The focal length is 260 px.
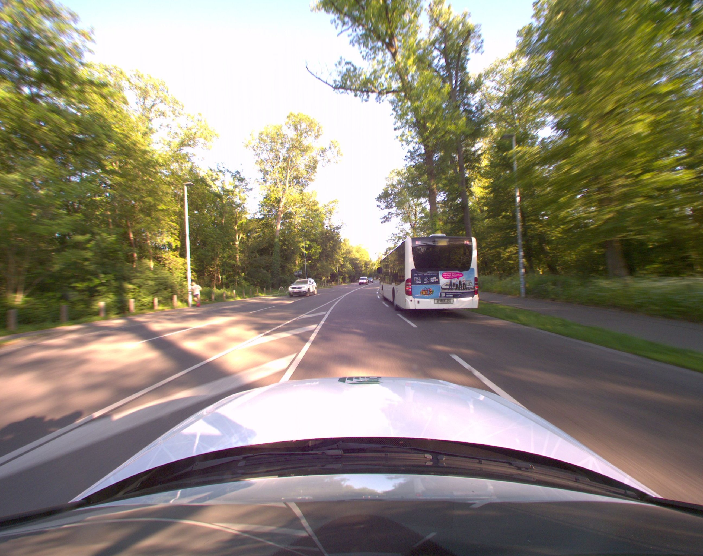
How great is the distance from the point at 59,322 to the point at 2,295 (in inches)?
89.7

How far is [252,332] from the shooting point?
8.01m

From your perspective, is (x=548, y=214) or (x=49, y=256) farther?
(x=49, y=256)

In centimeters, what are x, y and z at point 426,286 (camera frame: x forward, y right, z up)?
(829, 221, -30)

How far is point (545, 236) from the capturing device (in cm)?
2102

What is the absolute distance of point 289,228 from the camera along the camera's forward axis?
4987 cm

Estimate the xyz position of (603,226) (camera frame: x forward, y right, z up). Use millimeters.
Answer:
(7865, 7394, 1468)

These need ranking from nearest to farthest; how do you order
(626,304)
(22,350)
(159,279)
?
(22,350) < (626,304) < (159,279)

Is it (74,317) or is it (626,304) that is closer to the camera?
(626,304)

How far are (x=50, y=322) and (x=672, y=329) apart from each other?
68.4 feet

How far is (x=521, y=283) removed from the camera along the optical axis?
14.2 metres

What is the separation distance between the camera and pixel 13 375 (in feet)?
15.2

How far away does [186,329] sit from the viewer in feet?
28.6

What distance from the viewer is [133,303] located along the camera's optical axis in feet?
48.9

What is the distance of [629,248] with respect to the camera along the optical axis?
50.8ft

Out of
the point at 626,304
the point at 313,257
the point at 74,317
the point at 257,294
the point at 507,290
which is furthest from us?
the point at 313,257

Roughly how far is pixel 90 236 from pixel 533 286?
79.0 ft

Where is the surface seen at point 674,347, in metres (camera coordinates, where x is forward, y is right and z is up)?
(4.80, 5.81, -1.28)

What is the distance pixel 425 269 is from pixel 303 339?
426 centimetres

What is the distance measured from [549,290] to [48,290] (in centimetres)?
2471

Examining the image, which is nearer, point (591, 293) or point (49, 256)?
point (591, 293)

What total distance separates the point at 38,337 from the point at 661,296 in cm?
1894

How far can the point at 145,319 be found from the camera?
12.3m
